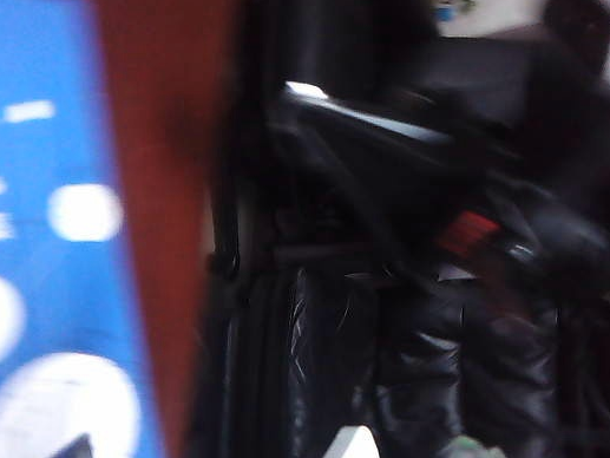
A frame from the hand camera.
### If you stretched a string from the spot at (46, 30) straight to the spot at (202, 167), how long would it be in millimeters?
118

### Is the gap between the camera and the spot at (89, 266) smaller than 400 mm? Write 1 for yes and 0 for no.
1

### is the spot at (202, 167) behind the spot at (382, 289) depth-wise
Write 1 for yes and 0 for no.
0

### Determine whether the spot at (359, 254) or the spot at (205, 195) is closer to the camera.
spot at (205, 195)

### Range to the spot at (461, 378) in millimeters?
1285

